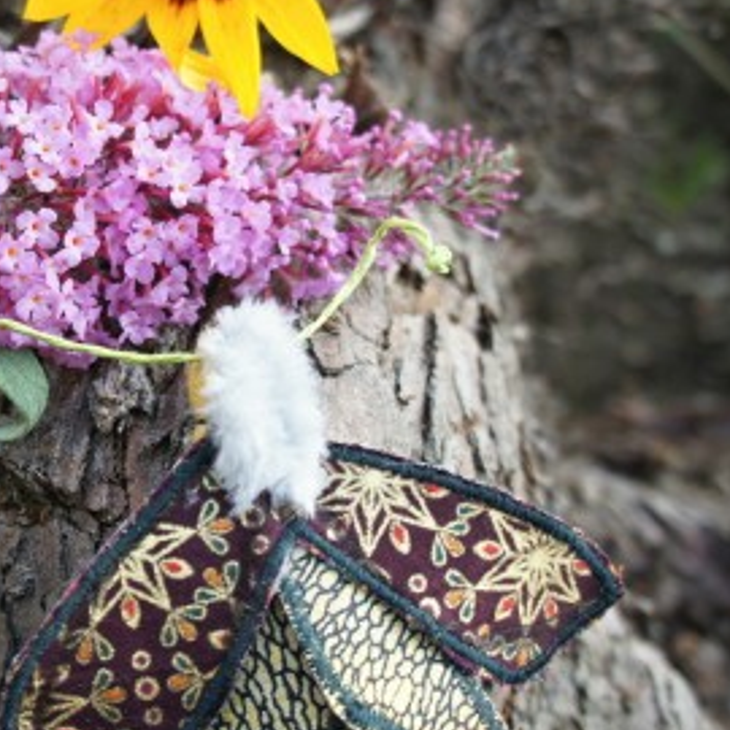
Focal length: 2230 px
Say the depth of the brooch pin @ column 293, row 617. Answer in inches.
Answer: 12.6 in
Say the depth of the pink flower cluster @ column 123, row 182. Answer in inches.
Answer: 13.3 in
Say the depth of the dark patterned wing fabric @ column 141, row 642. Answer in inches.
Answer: 12.6 in
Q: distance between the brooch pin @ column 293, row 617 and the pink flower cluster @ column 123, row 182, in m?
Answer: 0.071 m
